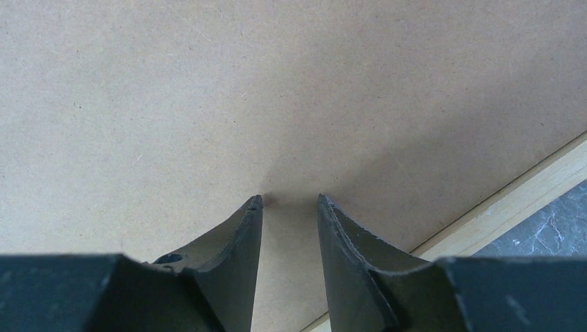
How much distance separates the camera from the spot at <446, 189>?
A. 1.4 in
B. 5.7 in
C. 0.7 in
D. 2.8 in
B
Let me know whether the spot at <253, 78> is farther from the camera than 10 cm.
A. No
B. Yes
B
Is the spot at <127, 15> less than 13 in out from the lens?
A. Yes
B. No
A
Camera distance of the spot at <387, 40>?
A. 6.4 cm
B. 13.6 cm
B
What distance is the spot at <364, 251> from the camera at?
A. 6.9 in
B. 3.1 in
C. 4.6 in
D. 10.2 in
B
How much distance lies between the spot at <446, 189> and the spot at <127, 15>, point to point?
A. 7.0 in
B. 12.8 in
A
